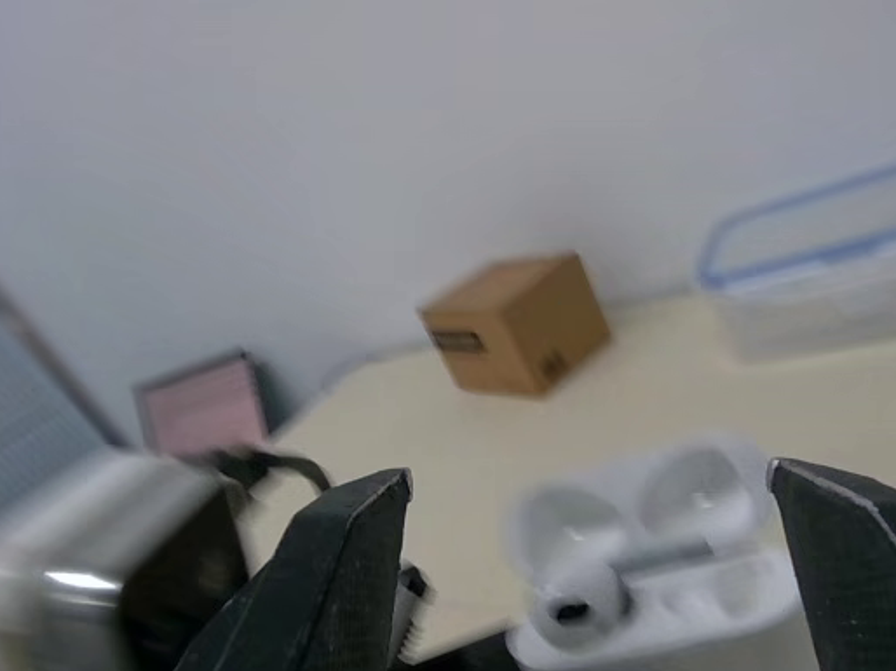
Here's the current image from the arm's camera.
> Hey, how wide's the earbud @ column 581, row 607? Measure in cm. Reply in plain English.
In reality, the earbud @ column 581, row 607 is 2.0 cm wide.
